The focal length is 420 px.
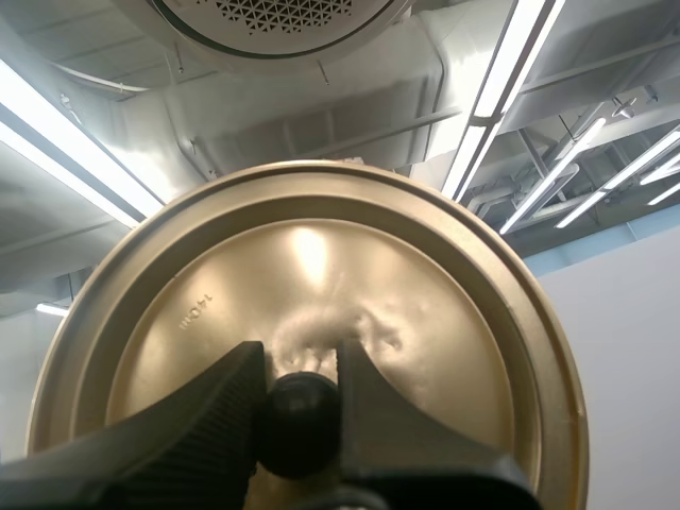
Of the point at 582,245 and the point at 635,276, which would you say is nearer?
the point at 635,276

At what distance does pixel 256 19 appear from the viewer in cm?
125.5

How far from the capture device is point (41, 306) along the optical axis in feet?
9.505

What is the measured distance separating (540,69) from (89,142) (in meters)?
2.217

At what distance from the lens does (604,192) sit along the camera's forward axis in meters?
4.804

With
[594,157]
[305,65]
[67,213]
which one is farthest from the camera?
[594,157]

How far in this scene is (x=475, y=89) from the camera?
2.243 m

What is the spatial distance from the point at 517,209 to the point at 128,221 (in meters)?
4.001

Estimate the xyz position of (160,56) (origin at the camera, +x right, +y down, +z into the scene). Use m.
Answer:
(-1.185, -1.251, 2.599)

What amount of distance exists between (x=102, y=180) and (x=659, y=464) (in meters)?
1.947

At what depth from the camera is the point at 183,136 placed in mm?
1974

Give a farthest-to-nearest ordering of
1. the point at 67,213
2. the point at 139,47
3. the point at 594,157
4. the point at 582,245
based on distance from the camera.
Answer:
the point at 582,245
the point at 594,157
the point at 139,47
the point at 67,213

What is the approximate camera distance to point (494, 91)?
6.677ft

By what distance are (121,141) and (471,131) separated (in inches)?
72.52

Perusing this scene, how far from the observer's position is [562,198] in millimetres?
5409

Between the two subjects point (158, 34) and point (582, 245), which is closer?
point (158, 34)

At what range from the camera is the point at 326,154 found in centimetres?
243.0

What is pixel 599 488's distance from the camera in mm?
515

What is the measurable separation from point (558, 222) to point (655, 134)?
1.742m

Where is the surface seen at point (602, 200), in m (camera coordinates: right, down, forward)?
(3.643, -0.764, 5.850)

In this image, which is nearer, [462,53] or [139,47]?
[462,53]

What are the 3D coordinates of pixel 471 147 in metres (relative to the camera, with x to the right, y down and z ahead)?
(0.759, -0.656, 2.536)

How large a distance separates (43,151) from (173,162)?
2.134 feet
